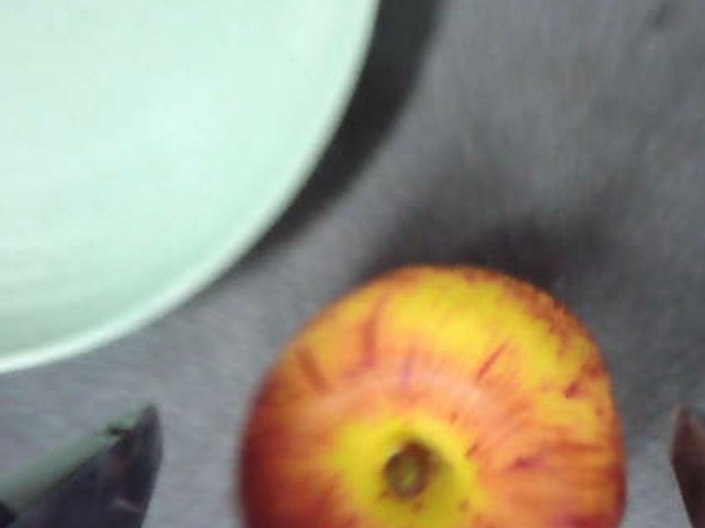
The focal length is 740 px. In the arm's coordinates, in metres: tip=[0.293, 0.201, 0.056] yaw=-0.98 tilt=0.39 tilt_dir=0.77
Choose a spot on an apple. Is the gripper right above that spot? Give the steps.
Apple: at (433, 459)
Spot straight below the gripper: (420, 425)
Offset right in the picture ≈ 0.003 m
Offset up in the picture ≈ -0.003 m
Picture right, in the arm's axes = (cos(yaw), sin(yaw)) = (cos(-0.98), sin(-0.98)) = (0.557, -0.830)
Picture up, in the arm's axes = (-sin(yaw), cos(yaw)) = (0.830, 0.557)
Move = offset right × picture right + offset up × picture up = 0.003 × (0.557, -0.830) + (-0.003) × (0.830, 0.557) = (-0.001, -0.004) m
Goal = tip + move = (0.293, 0.201) + (-0.001, -0.004) = (0.292, 0.197) m
Distance to move = √((-0.001)² + (-0.004)²) = 0.004 m
Lined up (within 0.02 m)? 0.004 < 0.02, so yes
